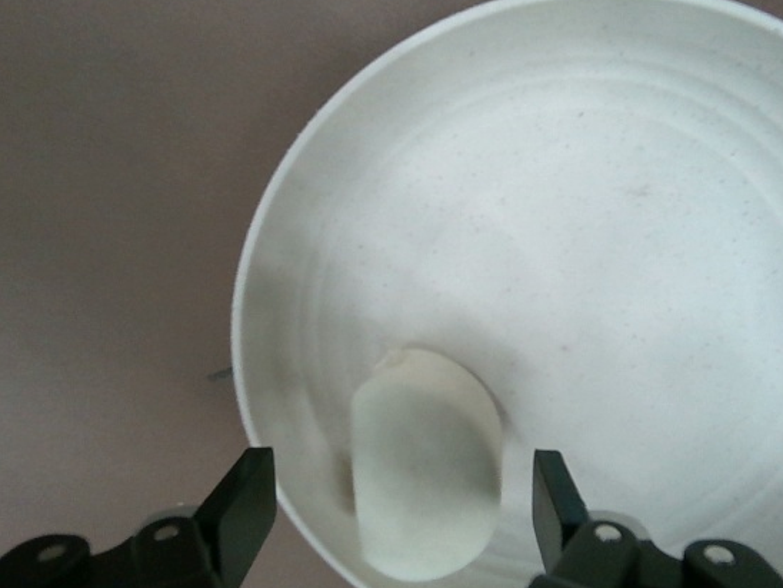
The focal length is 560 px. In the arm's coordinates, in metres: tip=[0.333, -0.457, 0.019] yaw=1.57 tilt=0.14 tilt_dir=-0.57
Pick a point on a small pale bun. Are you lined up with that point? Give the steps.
Small pale bun: at (422, 484)
Spot straight below the gripper: (402, 491)
Gap right in the image ≈ 0.006 m
Gap up in the image ≈ 0.003 m
Image right, in the arm's axes = (cos(yaw), sin(yaw)) = (cos(1.57), sin(1.57)) = (0.001, 1.000)
Image up, in the arm's axes = (-sin(yaw), cos(yaw)) = (-1.000, 0.001)
Move = gap right × image right + gap up × image up = 0.006 × (0.001, 1.000) + 0.003 × (-1.000, 0.001) = (-0.003, 0.006) m
Goal = tip + move = (0.333, -0.457) + (-0.003, 0.006) = (0.330, -0.451) m
Length of the move = √((-0.003)² + 0.006²) = 0.007 m
Lined up (within 0.02 m)? 0.007 < 0.02, so yes
